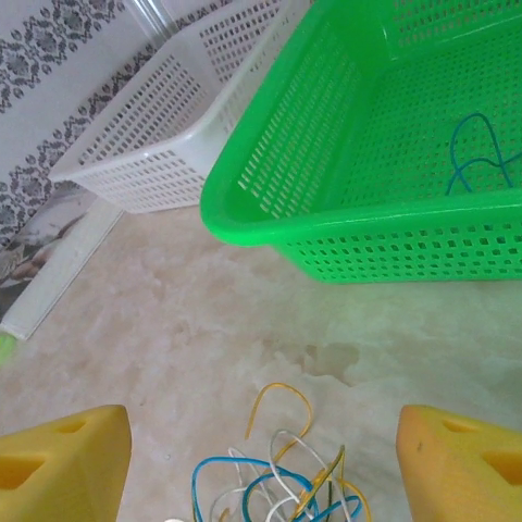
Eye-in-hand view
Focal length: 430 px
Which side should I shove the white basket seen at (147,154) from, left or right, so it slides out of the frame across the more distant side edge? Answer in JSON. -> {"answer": "left"}
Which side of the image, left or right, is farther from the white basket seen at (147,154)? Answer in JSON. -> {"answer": "right"}
